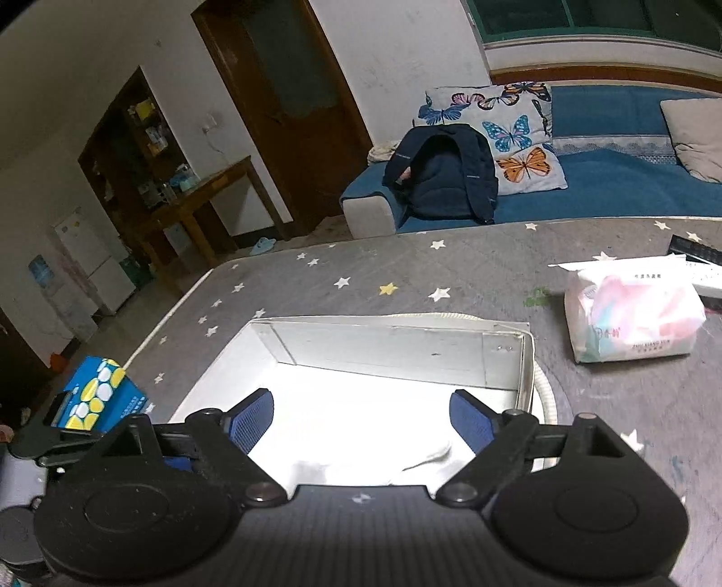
### which one is more distant the surface at (475, 155) or the surface at (603, 375)
[1] the surface at (475, 155) [2] the surface at (603, 375)
[1]

### What's the distance from my viewpoint to the surface at (391, 177)?
[1] 728 millimetres [2] 1117 millimetres
[2]

### How far off is the surface at (265, 189) from whoever took this picture?
[1] 4277 millimetres [2] 2434 millimetres
[2]

